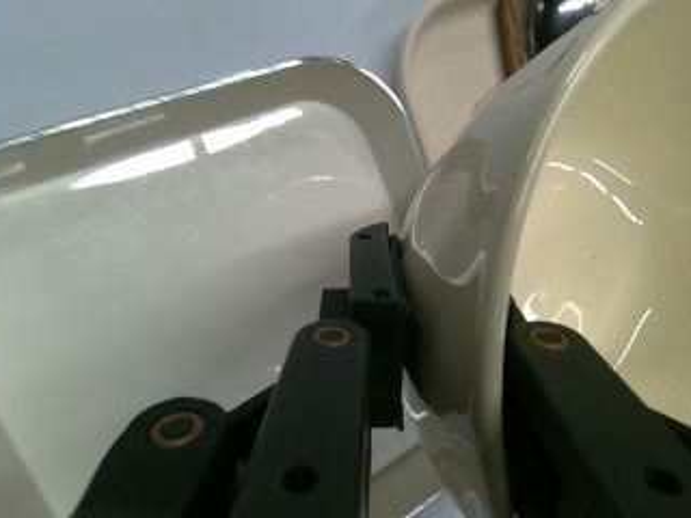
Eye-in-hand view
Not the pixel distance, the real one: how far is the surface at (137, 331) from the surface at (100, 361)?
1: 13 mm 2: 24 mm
1
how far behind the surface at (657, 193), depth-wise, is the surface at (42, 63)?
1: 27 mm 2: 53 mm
1
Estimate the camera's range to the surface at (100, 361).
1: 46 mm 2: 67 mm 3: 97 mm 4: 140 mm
4
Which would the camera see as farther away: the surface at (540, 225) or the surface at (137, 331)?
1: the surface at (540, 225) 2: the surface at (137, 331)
2
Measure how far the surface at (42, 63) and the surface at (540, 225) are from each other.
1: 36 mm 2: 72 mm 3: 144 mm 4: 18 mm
3
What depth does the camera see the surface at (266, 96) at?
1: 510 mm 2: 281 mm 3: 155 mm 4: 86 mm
3
